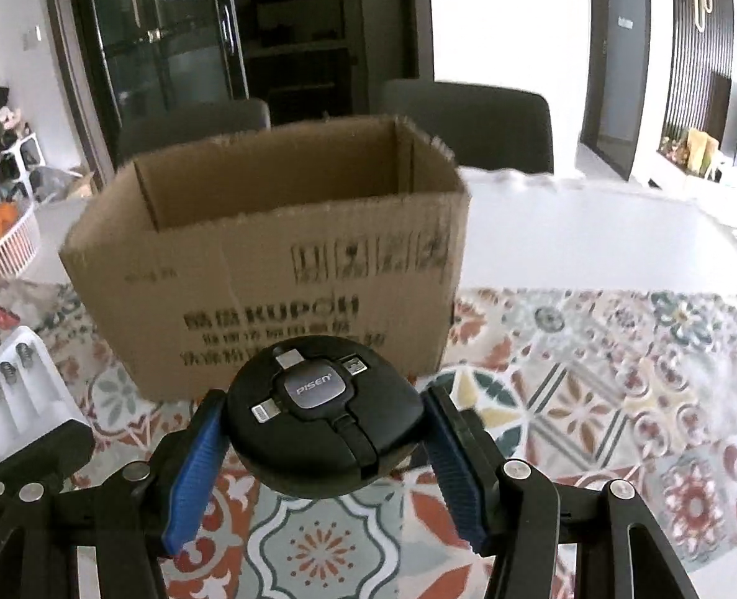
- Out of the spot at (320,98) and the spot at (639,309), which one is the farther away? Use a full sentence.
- In this photo, of the spot at (320,98) and the spot at (639,309), the more distant one is the spot at (320,98).
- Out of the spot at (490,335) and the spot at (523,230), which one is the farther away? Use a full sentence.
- In this photo, of the spot at (490,335) and the spot at (523,230), the more distant one is the spot at (523,230).
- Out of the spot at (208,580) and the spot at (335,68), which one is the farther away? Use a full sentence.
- In this photo, of the spot at (208,580) and the spot at (335,68), the more distant one is the spot at (335,68).
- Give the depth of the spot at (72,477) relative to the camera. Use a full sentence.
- The spot at (72,477) lies at roughly 20.4 cm from the camera.
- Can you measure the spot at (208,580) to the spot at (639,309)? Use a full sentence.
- The vector from the spot at (208,580) to the spot at (639,309) has a length of 44.0 cm.
